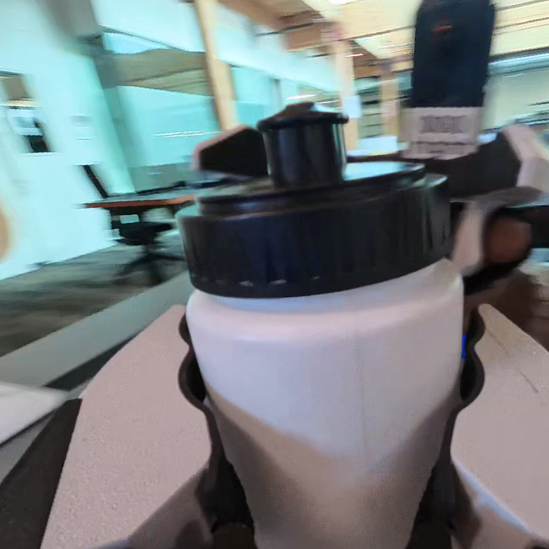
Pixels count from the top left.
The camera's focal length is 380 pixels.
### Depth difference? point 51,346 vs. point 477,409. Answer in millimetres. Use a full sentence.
Depth-wise, point 51,346 exceeds point 477,409 by 526 mm.

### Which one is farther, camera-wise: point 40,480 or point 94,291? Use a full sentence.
Checking point 40,480 against point 94,291, the farther from the camera turns out to be point 94,291.

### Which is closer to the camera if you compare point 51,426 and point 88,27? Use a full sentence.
Looking at point 51,426 and point 88,27, the camera sits closer to point 51,426.

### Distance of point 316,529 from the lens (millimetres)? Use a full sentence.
Judging by eye, point 316,529 is 84 mm from the camera.

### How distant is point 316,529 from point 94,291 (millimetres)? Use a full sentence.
Taking depth into account, point 94,291 and point 316,529 are 3832 mm apart.

